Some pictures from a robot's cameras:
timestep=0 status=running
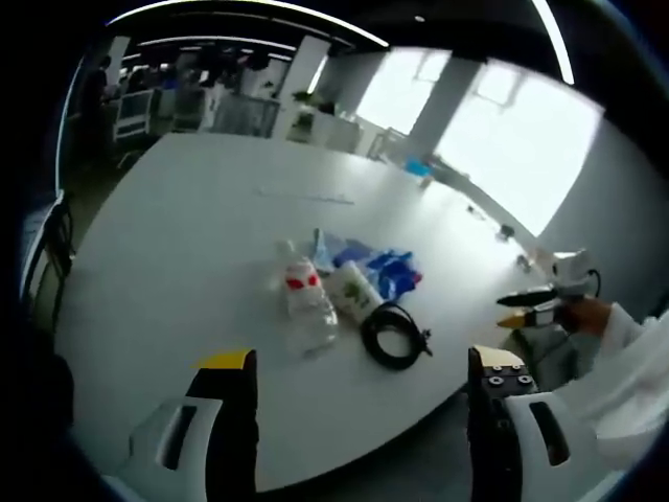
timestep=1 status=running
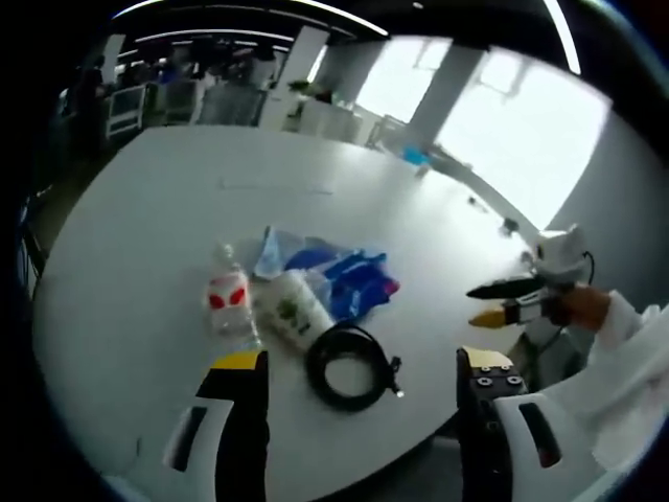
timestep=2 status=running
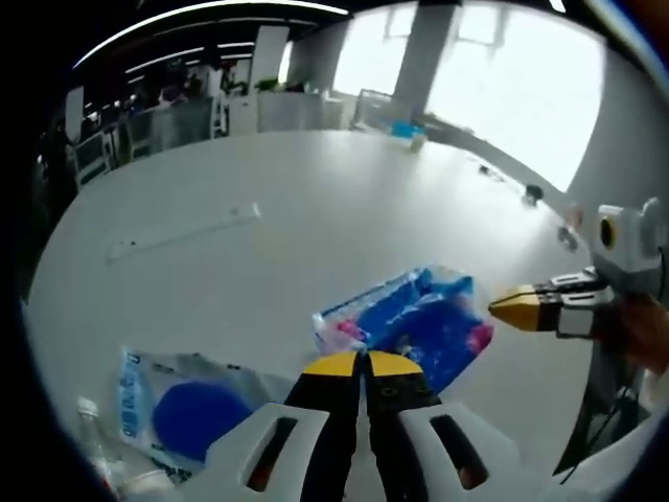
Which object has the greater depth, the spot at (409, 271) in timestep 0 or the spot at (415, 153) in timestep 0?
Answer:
spot at (415, 153) in timestep 0
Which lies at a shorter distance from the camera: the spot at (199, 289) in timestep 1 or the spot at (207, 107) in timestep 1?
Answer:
spot at (199, 289) in timestep 1
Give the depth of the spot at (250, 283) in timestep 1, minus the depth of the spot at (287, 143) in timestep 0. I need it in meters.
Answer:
-0.648
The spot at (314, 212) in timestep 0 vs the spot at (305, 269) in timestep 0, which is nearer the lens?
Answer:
spot at (305, 269) in timestep 0
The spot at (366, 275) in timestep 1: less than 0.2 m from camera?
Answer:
no
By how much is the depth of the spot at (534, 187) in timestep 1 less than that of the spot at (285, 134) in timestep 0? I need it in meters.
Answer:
1.302
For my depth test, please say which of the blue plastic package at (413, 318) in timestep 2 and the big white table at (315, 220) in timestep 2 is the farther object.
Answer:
big white table
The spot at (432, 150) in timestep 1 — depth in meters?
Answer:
2.502
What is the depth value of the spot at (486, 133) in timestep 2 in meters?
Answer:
1.618
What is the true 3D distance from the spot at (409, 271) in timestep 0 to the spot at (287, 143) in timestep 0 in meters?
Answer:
0.880
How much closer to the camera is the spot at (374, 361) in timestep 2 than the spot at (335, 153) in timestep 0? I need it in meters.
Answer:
0.999
